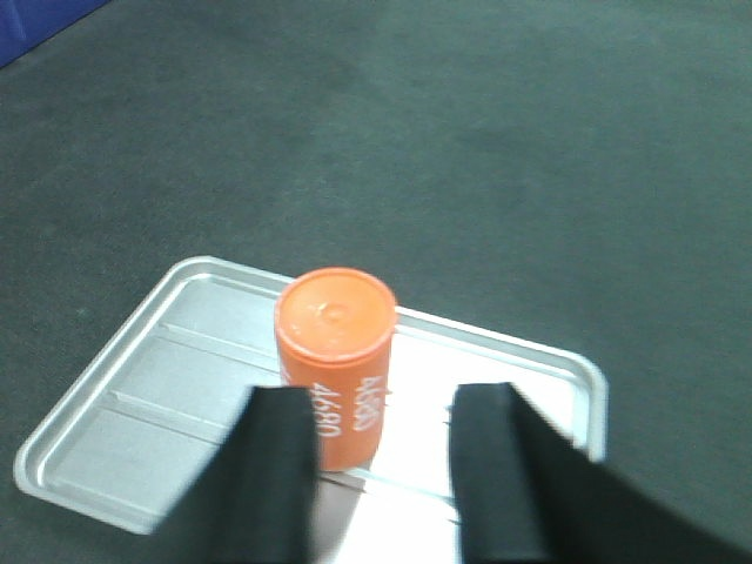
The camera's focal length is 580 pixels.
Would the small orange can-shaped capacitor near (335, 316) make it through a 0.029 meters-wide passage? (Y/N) N
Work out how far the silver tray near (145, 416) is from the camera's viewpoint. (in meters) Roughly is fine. 0.27 meters
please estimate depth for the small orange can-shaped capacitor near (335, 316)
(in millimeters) 215 millimeters
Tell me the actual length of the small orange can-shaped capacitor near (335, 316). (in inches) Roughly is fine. 3 inches
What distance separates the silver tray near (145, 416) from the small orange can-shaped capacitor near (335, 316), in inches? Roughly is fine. 5 inches
